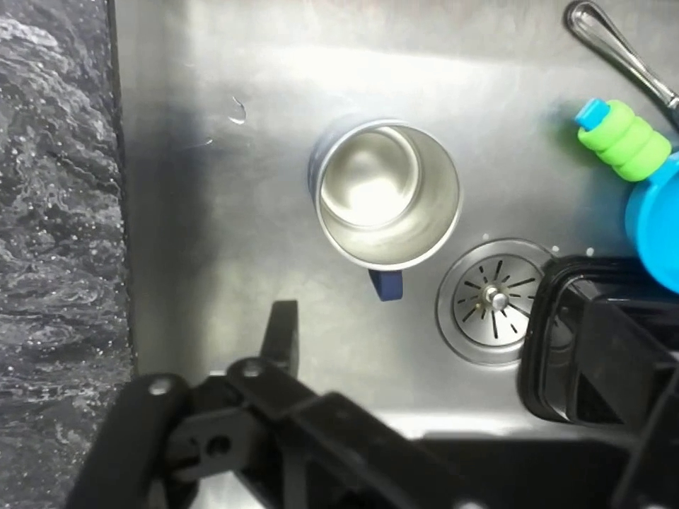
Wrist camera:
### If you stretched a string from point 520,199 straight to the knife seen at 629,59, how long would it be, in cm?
Going straight from point 520,199 to the knife seen at 629,59 covers 12.2 centimetres.

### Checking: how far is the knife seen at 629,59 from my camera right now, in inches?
From the viewpoint of this photo, the knife seen at 629,59 is 14.5 inches away.

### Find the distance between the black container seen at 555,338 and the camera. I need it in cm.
The black container seen at 555,338 sits 42.0 centimetres from the camera.

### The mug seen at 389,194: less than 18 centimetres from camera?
nope

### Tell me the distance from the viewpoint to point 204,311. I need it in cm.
The distance between the lens and point 204,311 is 41.1 centimetres.

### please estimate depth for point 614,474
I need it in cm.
Point 614,474 has a depth from the camera of 8.5 centimetres.

